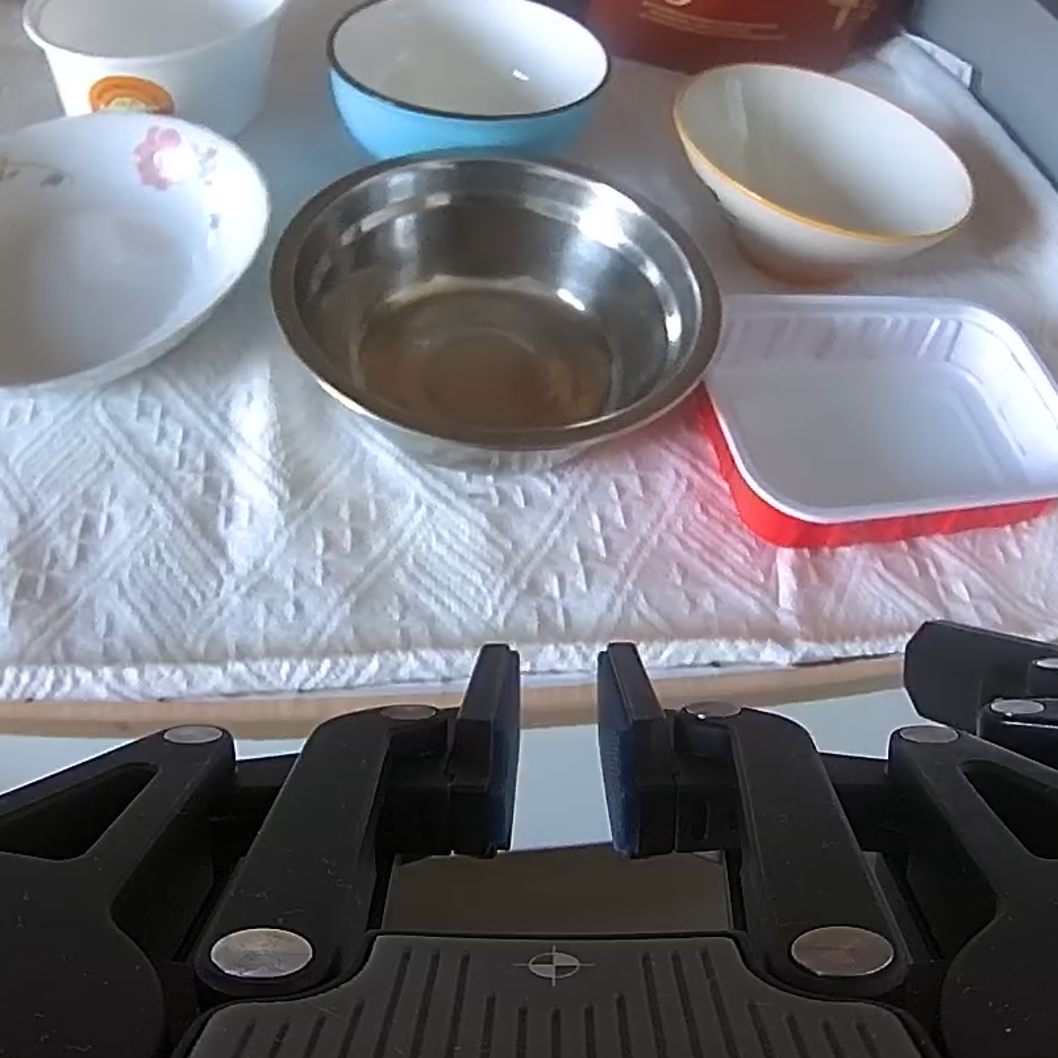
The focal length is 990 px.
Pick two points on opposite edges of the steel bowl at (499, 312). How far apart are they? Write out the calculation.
Physical size ≈ 16.7 cm
Edges: (272, 297), (717, 329)
Apparent size = sqrt((717 - 272)^2 + (329 - 297)^2) = 446 px
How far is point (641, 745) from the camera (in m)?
0.10
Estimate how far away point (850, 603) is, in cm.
35.7
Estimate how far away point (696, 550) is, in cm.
36.5
